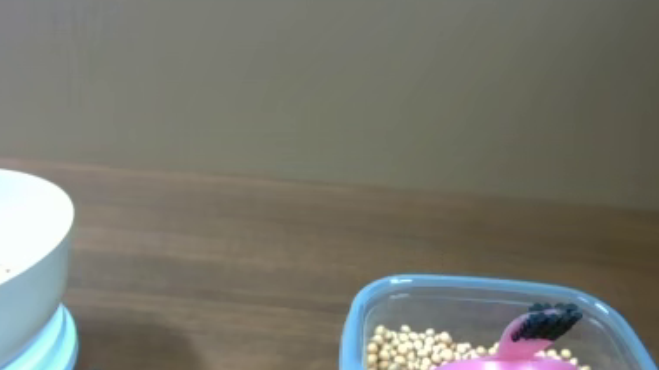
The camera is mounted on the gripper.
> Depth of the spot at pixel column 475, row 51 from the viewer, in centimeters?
That's 56.9 cm.
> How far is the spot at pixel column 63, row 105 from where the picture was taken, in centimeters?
Approximately 63.0 cm.
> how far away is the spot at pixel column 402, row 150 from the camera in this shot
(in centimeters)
It's 61.9 cm away.
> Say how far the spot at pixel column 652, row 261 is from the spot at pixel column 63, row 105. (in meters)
approx 0.625 m
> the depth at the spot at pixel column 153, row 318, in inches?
It's 16.0 in away.
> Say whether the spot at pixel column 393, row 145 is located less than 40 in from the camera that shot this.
yep
